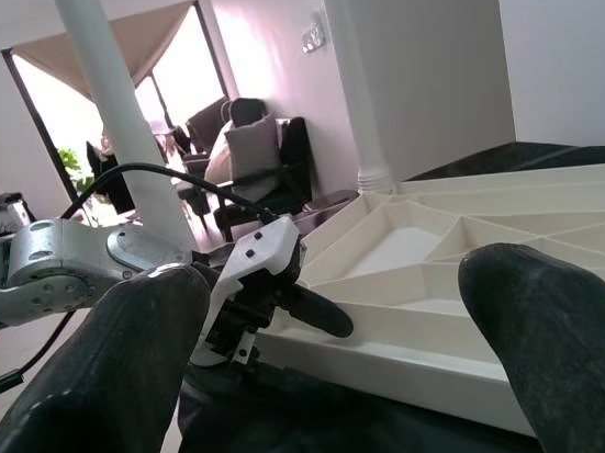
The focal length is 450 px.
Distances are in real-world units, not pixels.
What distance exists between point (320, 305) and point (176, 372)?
0.216 m

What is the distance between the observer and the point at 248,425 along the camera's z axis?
319 millimetres

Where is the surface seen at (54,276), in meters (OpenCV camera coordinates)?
(-0.158, 0.032, 0.282)

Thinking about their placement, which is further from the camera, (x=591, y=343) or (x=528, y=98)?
(x=528, y=98)

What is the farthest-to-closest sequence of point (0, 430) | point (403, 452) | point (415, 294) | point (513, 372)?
1. point (415, 294)
2. point (403, 452)
3. point (513, 372)
4. point (0, 430)

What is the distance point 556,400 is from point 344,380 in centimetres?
24.4

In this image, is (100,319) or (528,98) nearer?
(100,319)

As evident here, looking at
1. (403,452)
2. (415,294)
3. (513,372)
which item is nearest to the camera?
(513,372)

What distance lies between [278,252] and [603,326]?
0.221m

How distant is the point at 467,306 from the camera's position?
10.4 centimetres

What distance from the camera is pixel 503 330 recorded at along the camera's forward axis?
85 millimetres

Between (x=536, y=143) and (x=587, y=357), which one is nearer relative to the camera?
(x=587, y=357)

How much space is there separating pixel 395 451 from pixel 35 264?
0.804ft

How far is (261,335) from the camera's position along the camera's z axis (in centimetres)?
33.9

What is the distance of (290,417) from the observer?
12.45 inches

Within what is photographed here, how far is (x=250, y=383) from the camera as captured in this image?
1.115 ft

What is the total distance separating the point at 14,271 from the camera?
27.7 cm

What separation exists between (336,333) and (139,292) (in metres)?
0.235

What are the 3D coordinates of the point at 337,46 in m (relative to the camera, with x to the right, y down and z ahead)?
(0.049, -0.253, 0.626)

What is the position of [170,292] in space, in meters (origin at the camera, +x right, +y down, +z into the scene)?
(-0.025, 0.012, 0.083)

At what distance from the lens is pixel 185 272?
9.5 cm

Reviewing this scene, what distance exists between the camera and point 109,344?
64 millimetres

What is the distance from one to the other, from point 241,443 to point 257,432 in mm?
13
